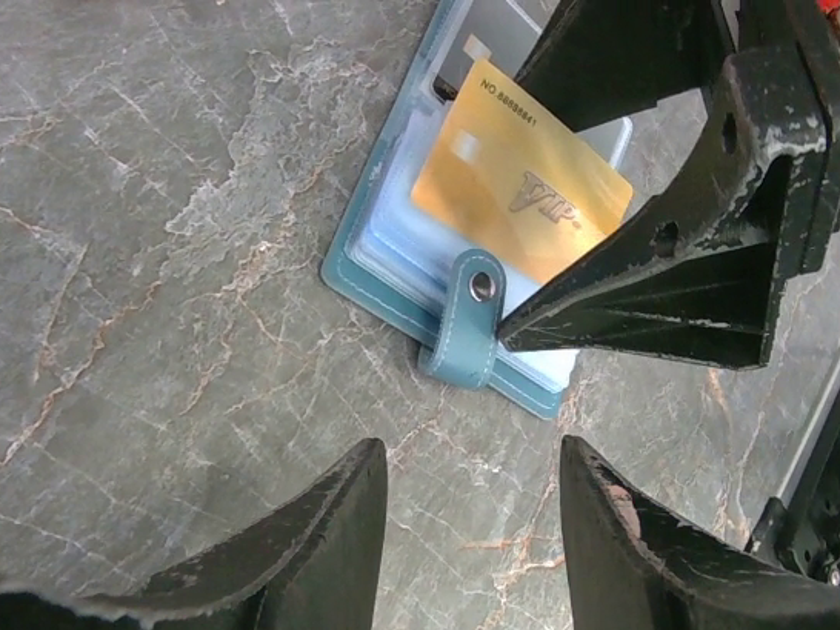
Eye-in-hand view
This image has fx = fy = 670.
Q: How far am I from the gold credit card, measured at the fingertips?
A: The Euclidean distance from the gripper fingertips to the gold credit card is 120 mm.
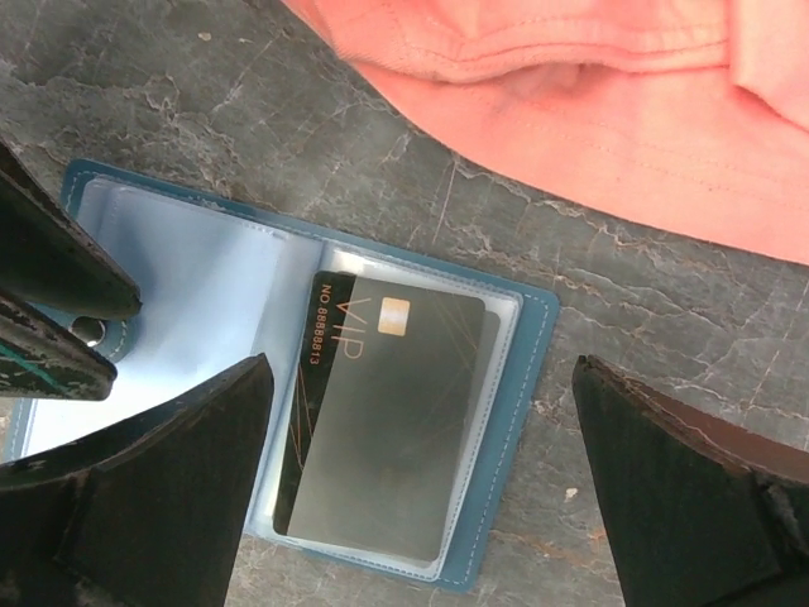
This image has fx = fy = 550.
Q: How far am I from the card holder at (261, 283), measured at the fingertips?
A: The Euclidean distance from the gripper fingertips to the card holder at (261, 283) is 57 mm.
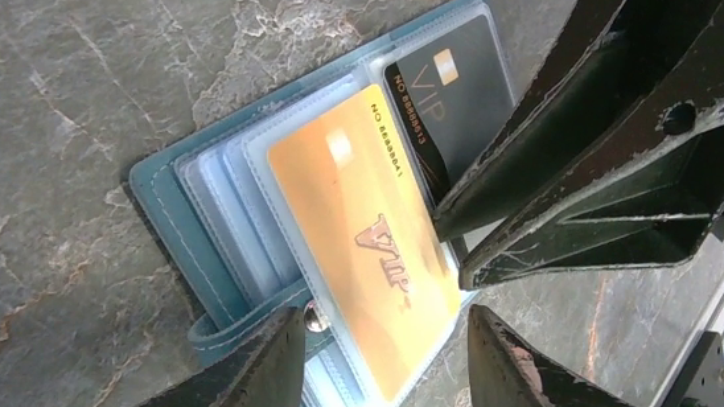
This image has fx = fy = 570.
Q: How far am I from the gold credit card at (341, 161), measured at the fingertips?
A: The Euclidean distance from the gripper fingertips to the gold credit card at (341, 161) is 46 mm.
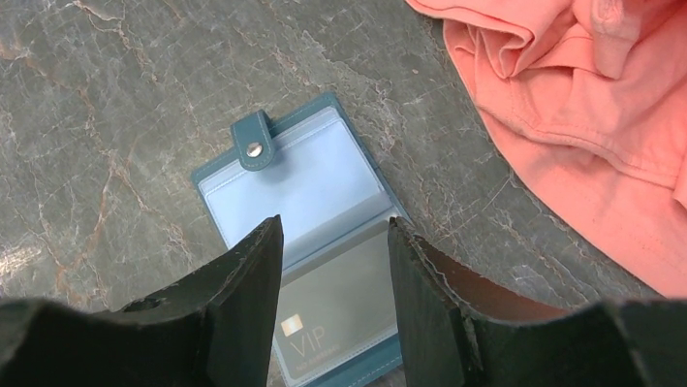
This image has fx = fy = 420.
Q: How far am I from the teal card holder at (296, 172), measured at the fingertips?
A: The Euclidean distance from the gripper fingertips to the teal card holder is 103 mm.
